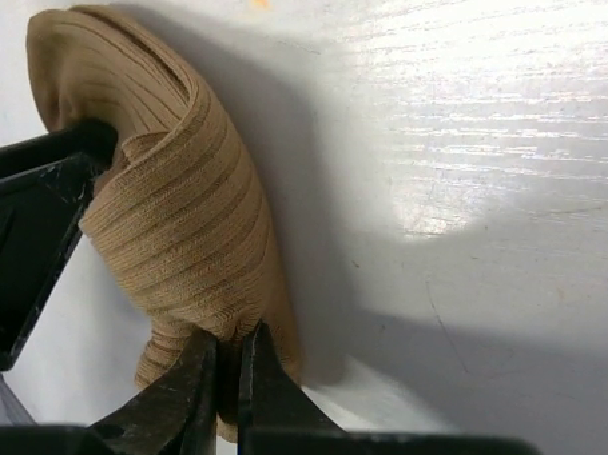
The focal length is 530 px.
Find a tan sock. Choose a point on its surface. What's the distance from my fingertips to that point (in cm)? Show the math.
Where the fingertips would meet: at (235, 334), depth ≈ 14.9 cm
Tan sock: at (179, 224), depth ≈ 12.6 cm
Ahead = object depth − fingertip depth = 12.6 − 14.9 = -2.3 cm
Right of the fingertips ≈ -1.2 cm
Down from the fingertips ≈ -2.9 cm
Straight-line distance = √(ahead² + right² + down²) = √((-2.3)² + (-1.2)² + (-2.9)²) = 3.9 cm
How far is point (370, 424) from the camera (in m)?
0.149
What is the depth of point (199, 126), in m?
0.125
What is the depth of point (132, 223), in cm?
12.7
